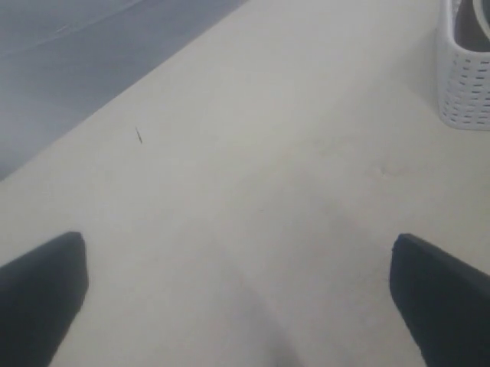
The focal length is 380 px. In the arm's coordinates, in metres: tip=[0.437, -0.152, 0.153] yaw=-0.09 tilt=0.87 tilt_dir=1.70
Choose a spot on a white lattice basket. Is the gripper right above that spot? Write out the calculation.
White lattice basket: at (463, 69)
Spot straight below the gripper: (307, 322)
Gap right in the image ~ 0.119 m
Gap up in the image ~ 0.145 m
Image right, in the arm's axes = (cos(yaw), sin(yaw)) = (cos(-0.09), sin(-0.09)) = (0.996, -0.090)
Image up, in the arm's axes = (-sin(yaw), cos(yaw)) = (0.090, 0.996)
Move = gap right * image right + gap up * image up = 0.119 * (0.996, -0.090) + 0.145 * (0.090, 0.996) = (0.132, 0.134) m
Target = tip + move = (0.437, -0.152) + (0.132, 0.134) = (0.569, -0.018) m
Length of the move = sqrt(0.132**2 + 0.134**2) = 0.188 m
Lined up (within 0.02 m)? 0.188 >= 0.02, so no
